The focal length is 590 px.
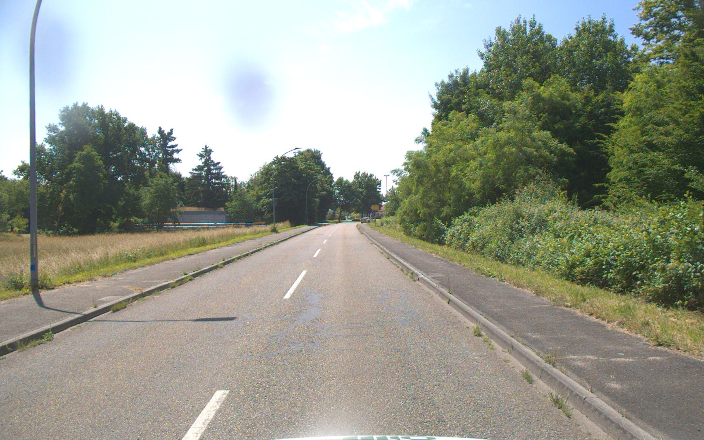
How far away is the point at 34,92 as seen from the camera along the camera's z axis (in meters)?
12.6

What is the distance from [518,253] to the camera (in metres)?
20.5

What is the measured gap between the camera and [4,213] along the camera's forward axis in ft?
221

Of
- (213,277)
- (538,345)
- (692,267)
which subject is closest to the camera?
(538,345)

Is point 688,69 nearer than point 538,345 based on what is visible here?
No

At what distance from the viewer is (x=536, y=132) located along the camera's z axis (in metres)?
32.8

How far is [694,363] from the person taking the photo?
5.69 meters

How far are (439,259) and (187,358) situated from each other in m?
14.2

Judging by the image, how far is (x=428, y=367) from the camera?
19.7 feet

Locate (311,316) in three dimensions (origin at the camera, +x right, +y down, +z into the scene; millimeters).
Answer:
(-714, 1466, 9085)

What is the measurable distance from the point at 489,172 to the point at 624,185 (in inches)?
267

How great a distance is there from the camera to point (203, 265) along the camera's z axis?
1884 centimetres

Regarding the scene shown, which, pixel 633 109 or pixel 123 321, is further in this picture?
pixel 633 109

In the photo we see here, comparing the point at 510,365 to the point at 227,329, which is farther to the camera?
the point at 227,329

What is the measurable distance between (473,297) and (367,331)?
3.19 metres

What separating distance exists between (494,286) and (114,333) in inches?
287

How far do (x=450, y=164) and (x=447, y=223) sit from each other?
217 inches

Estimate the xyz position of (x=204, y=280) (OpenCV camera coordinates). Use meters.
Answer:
(-3.97, 1.58, 15.30)

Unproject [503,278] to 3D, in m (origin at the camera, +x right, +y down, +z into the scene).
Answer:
(3.23, 1.30, 13.16)

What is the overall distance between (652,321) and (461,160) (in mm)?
32493

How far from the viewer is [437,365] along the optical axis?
616cm

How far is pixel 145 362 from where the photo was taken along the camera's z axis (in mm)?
6311

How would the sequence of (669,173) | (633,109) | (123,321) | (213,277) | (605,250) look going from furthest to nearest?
1. (633,109)
2. (669,173)
3. (213,277)
4. (605,250)
5. (123,321)
